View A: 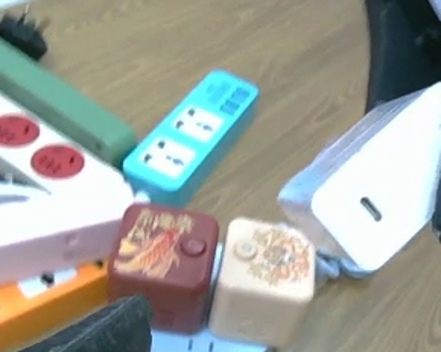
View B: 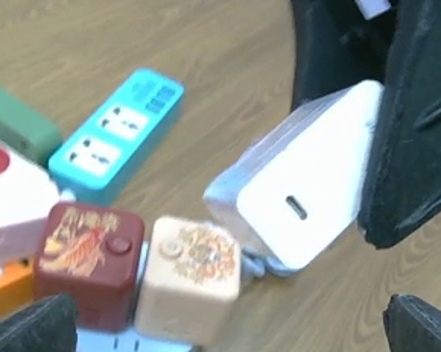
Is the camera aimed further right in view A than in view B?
no

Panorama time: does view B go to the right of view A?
yes

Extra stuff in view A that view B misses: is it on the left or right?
left

